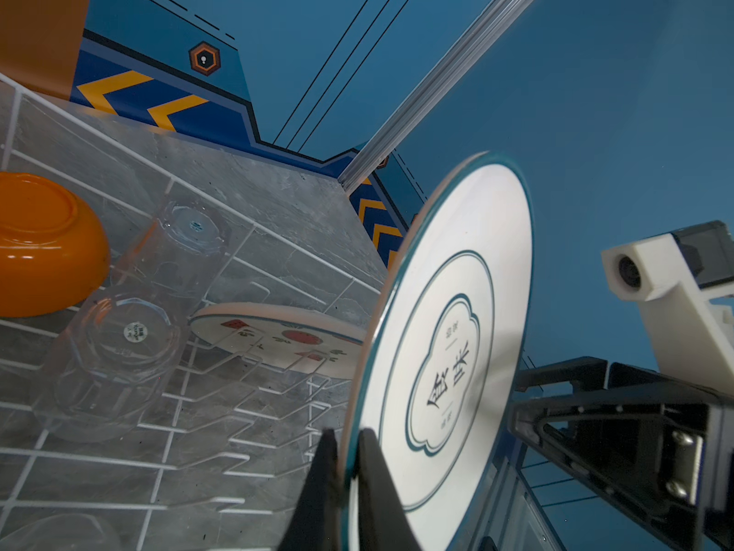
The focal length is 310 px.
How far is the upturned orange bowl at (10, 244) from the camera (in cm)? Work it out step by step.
Actual span: about 10.1 cm
Edges: (14, 172), (14, 317)
Span in the image = 317 - 172 = 145 px
Depth = focal length * actual span / span in the image = 310 * 10.1 / 145 = 21.6 cm
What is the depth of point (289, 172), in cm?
67.2
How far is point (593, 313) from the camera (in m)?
0.572
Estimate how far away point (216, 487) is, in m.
0.284
